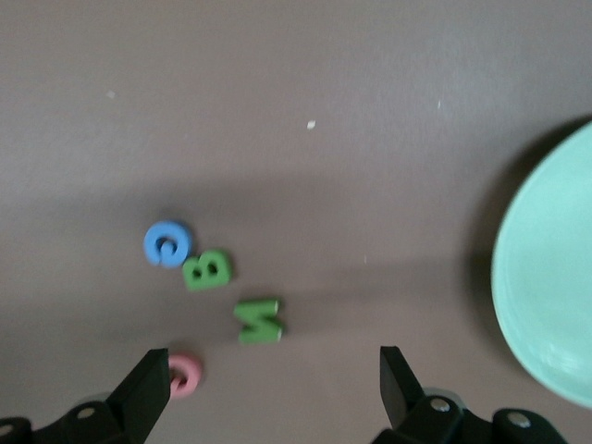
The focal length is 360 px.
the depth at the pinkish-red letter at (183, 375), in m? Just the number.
0.27
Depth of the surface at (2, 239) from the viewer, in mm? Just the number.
260
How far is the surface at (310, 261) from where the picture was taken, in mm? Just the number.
250
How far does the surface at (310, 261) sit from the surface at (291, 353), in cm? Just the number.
7
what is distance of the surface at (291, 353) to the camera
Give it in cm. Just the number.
26
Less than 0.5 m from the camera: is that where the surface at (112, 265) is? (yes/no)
yes
